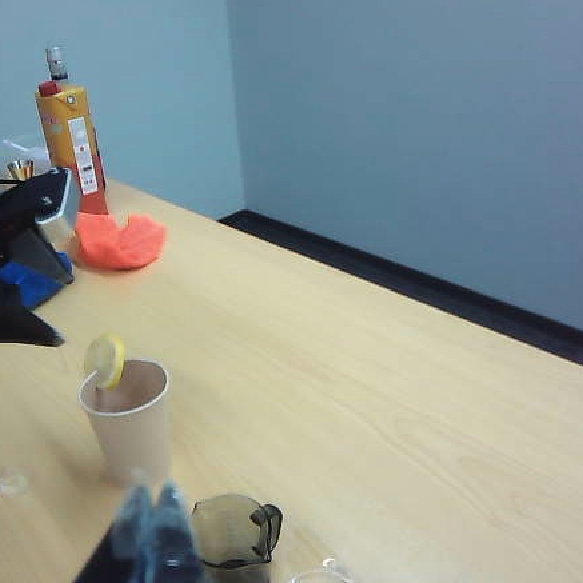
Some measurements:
**The cup at [128, 424] closer than 0.66 metres to the fingertips? Write 1 for yes and 0 for no.**
1

**Fingertips: closer than 1.1 metres to the slice at [106, 360]? Write 1 for yes and 0 for no.**
1

